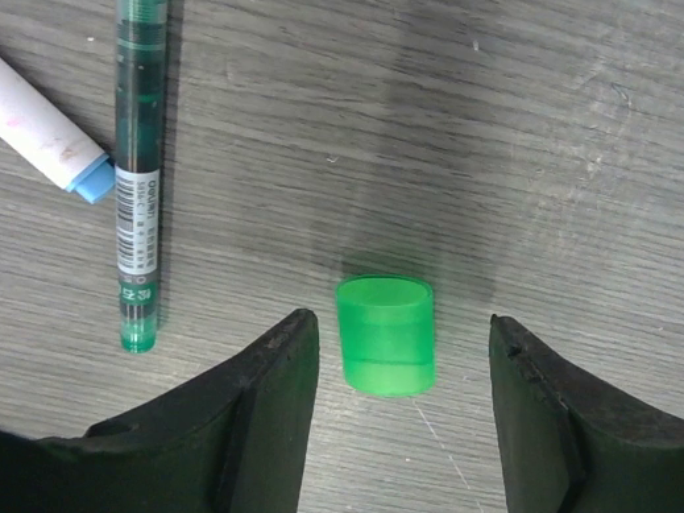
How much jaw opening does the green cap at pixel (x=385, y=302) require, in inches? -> 0.9
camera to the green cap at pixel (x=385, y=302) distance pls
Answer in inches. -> 5.4
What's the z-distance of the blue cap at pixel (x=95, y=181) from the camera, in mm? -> 134
